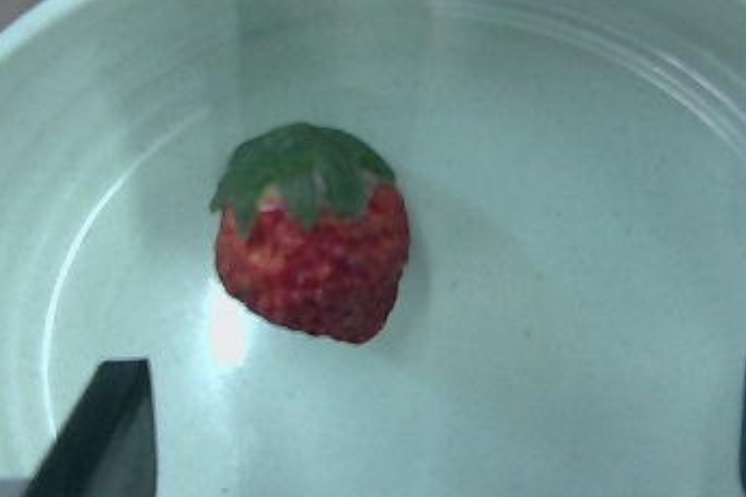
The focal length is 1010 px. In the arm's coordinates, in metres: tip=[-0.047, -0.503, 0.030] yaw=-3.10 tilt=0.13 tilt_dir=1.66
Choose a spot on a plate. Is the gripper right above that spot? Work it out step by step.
Plate: at (684, 251)
Going straight down, the gripper lands at: (440, 313)
Offset right in the image ≈ 0.042 m
Offset up in the image ≈ 0.012 m
Image right, in the arm's axes = (cos(yaw), sin(yaw)) = (cos(-3.10), sin(-3.10)) = (-0.999, -0.042)
Image up, in the arm's axes = (-sin(yaw), cos(yaw)) = (0.042, -0.999)
Move = offset right · image right + offset up · image up = 0.042 · (-0.999, -0.042) + 0.012 · (0.042, -0.999) = (-0.041, -0.014) m
Target = tip + move = (-0.047, -0.503) + (-0.041, -0.014) = (-0.088, -0.517) m
Distance to move = √((-0.041)² + (-0.014)²) = 0.043 m
Lined up (within 0.02 m)? 0.043 ≥ 0.02, so no
